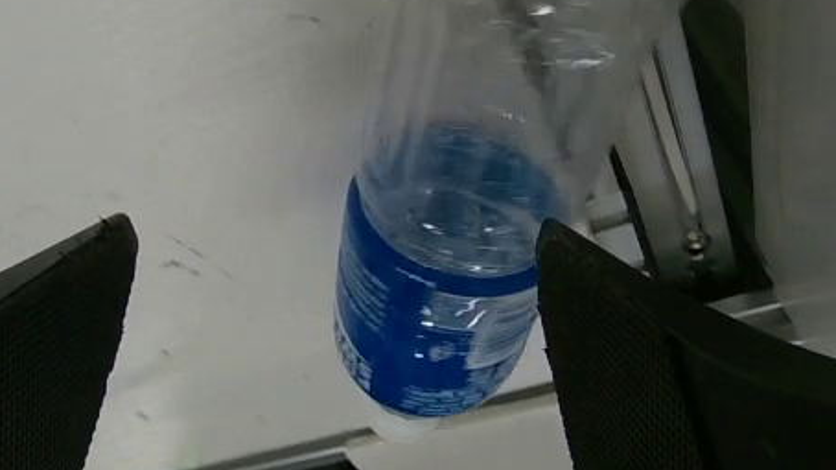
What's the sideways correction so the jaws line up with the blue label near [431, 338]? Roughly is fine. right by 24 millimetres
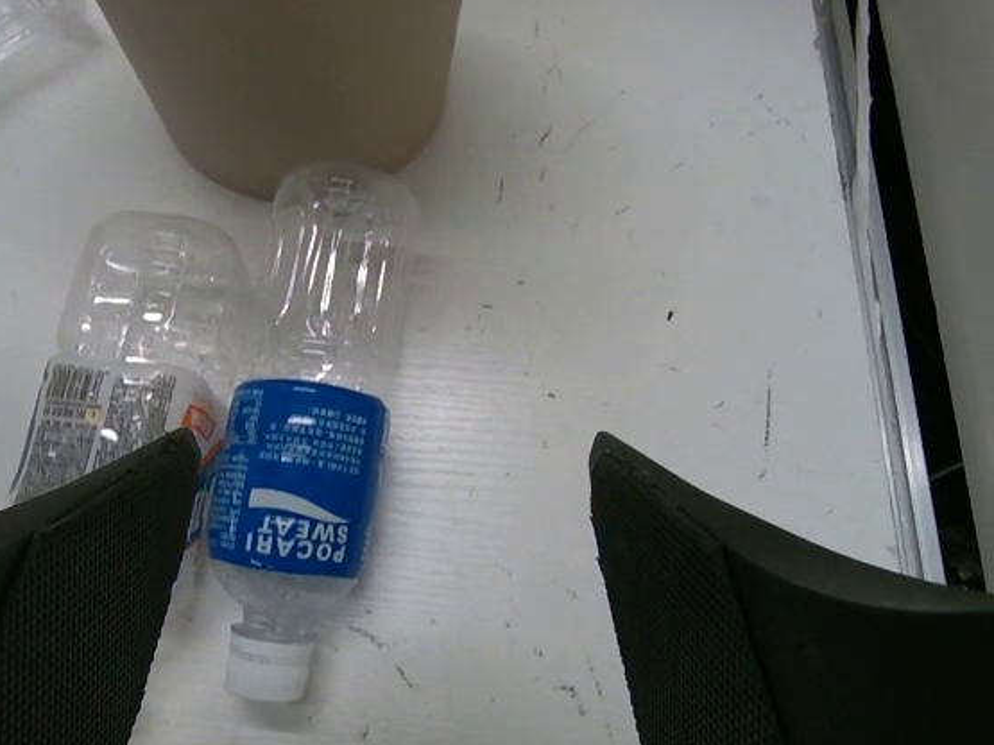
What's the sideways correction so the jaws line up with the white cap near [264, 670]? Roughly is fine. left by 50 millimetres
